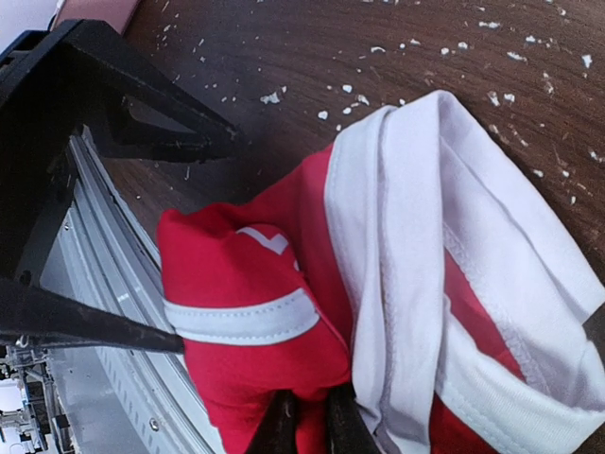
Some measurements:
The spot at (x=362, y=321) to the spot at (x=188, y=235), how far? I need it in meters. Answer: About 0.048 meters
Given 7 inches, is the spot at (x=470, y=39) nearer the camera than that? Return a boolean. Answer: True
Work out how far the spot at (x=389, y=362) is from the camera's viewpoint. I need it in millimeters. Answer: About 75 millimeters
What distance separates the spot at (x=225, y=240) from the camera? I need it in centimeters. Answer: About 7.5 centimeters
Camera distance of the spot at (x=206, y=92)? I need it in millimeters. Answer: About 158 millimeters
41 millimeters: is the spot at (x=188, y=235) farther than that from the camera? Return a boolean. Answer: True
